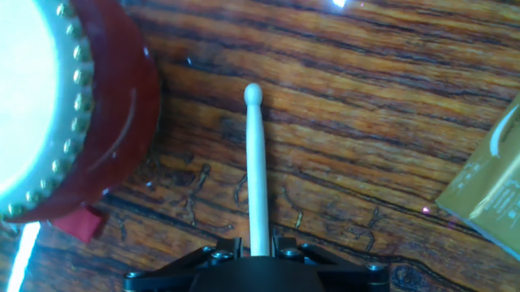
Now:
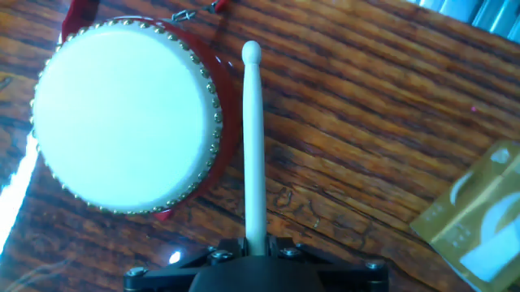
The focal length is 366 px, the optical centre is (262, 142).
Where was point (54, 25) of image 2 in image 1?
out of view
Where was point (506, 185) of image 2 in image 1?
out of view
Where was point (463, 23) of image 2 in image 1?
out of view
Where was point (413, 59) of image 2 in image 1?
out of view
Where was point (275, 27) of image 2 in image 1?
out of view
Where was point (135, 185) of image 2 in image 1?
out of view
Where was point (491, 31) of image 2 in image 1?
out of view
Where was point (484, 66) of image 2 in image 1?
out of view
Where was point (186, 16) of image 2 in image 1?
out of view
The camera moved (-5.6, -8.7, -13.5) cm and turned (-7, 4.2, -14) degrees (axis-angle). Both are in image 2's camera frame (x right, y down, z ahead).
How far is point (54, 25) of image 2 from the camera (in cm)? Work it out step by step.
Match in image 1: out of view, so can't triangulate
Estimated depth ≈ 41.7 cm
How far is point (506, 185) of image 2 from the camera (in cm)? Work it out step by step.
Match in image 1: out of view, so can't triangulate
Estimated depth ≈ 37.6 cm
